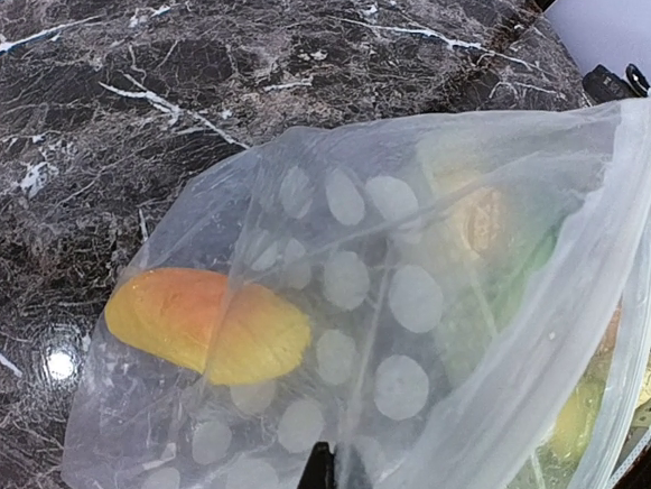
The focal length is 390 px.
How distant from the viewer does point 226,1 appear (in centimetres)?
31.5

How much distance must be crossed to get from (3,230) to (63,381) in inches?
4.64

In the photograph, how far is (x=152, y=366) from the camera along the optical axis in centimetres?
21.3

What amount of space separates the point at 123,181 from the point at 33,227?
0.077 meters

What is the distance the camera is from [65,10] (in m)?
0.266

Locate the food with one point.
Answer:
[481,222]

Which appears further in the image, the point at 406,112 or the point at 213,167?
the point at 406,112

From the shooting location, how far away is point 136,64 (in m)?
0.272

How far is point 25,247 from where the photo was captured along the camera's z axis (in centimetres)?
21.4

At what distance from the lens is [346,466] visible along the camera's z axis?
7.6 centimetres

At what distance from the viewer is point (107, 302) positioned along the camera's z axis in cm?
22.2

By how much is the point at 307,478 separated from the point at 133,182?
0.789 ft

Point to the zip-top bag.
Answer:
(402, 317)

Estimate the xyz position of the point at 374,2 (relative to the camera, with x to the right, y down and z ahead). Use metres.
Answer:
(0.055, -0.270, 0.370)

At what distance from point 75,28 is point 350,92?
267 mm

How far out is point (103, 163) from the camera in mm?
245

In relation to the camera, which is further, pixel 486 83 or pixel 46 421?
pixel 486 83

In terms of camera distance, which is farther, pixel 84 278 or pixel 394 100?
pixel 394 100

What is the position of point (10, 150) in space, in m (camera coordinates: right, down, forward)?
(-0.246, -0.075, 0.225)
